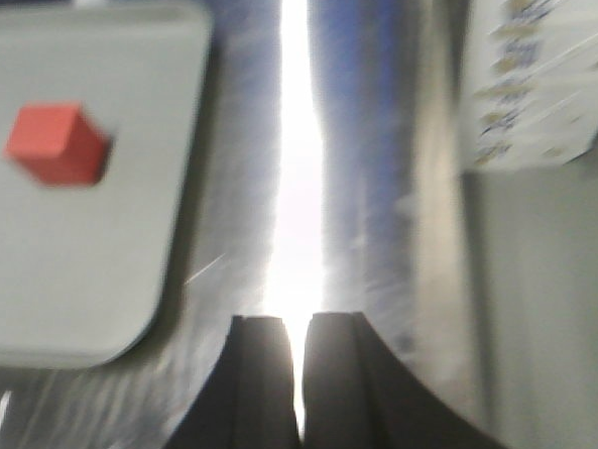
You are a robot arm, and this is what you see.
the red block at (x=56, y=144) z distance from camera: 27.6cm.
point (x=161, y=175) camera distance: 30.1cm.
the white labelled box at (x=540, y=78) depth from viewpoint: 87.4cm.
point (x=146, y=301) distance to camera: 26.6cm.
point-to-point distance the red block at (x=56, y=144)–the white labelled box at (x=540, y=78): 84.3cm.
